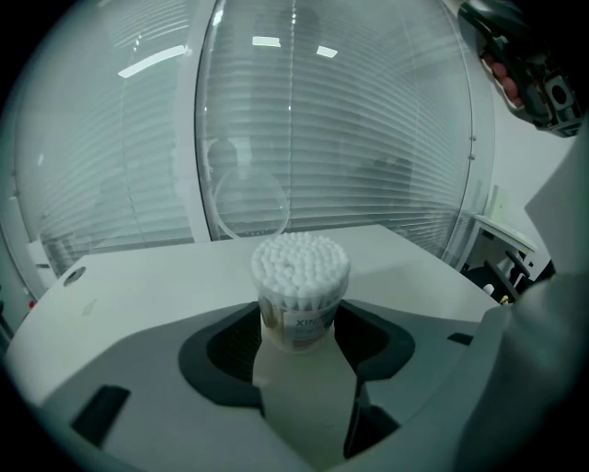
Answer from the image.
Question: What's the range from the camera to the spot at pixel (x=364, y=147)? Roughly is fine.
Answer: 25cm

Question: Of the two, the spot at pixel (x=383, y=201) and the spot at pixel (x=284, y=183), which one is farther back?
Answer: the spot at pixel (x=383, y=201)

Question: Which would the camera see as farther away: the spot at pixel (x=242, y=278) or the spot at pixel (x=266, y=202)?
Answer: the spot at pixel (x=266, y=202)

